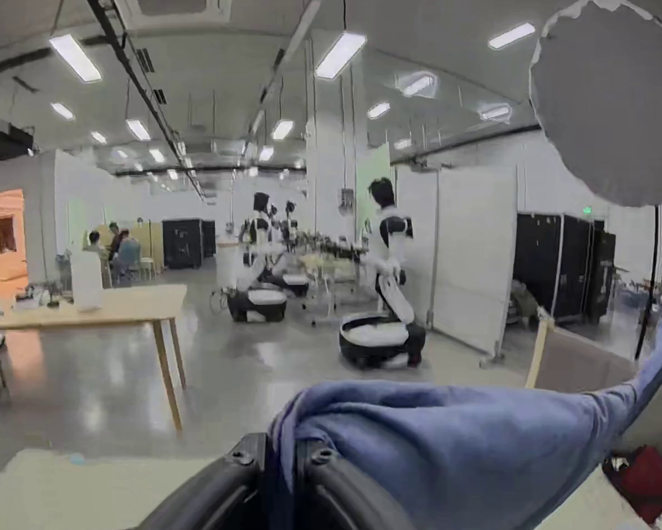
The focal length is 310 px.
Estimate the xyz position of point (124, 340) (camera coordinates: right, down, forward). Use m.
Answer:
(-2.227, 0.794, 2.836)

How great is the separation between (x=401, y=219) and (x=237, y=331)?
2.117m

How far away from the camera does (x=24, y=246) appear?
4330 millimetres

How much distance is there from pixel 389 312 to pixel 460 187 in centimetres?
146.9

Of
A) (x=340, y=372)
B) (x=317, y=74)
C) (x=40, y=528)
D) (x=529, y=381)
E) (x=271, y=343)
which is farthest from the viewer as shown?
(x=317, y=74)

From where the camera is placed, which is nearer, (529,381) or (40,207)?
(529,381)

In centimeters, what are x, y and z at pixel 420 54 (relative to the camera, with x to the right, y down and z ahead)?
(212.2, -459.1, 585.7)

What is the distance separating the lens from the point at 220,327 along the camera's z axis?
3.417 m

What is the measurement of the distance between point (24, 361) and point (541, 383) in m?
4.011

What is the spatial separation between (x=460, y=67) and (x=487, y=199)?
548.4cm

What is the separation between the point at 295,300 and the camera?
472.1cm

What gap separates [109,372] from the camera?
209.3cm

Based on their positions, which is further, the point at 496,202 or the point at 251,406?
the point at 496,202

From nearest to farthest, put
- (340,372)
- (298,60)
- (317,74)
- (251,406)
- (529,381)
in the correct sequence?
(529,381), (251,406), (340,372), (317,74), (298,60)

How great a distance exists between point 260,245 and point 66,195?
505.1 cm

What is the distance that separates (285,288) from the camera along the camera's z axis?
4.684 meters

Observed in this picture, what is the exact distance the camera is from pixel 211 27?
459.7 cm

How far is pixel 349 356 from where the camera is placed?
8.288 ft

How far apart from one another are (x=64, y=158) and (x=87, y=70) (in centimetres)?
328.8

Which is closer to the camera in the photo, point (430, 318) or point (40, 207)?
point (430, 318)

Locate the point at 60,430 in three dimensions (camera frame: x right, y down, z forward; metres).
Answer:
(-1.634, 0.997, 1.237)

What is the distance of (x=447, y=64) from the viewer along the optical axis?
6.100 metres

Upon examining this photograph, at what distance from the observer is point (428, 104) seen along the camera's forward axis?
26.404 feet
